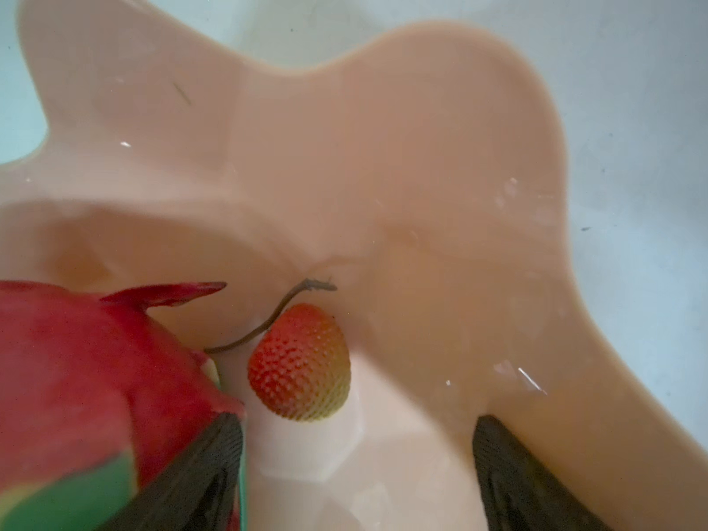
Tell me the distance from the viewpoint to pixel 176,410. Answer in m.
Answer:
0.084 meters
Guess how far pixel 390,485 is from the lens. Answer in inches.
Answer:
5.2 inches
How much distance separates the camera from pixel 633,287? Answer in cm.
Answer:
10.1 centimeters
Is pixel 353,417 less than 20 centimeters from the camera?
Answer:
yep
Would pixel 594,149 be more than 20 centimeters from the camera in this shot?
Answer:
nope
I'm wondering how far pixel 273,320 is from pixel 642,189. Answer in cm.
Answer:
14.4 centimeters
